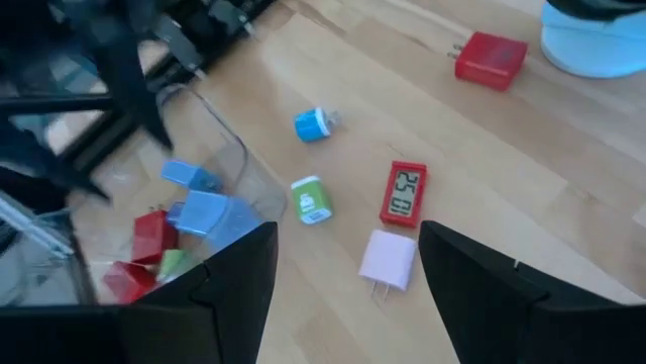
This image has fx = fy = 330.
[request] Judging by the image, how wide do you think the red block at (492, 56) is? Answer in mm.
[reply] 58 mm.
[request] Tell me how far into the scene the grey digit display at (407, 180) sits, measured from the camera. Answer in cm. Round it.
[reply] 33 cm.
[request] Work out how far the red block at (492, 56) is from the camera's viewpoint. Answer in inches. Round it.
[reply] 13 in.
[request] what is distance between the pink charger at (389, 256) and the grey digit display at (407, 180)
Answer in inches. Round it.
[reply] 3 in.
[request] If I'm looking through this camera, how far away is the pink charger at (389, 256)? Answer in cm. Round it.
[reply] 29 cm.
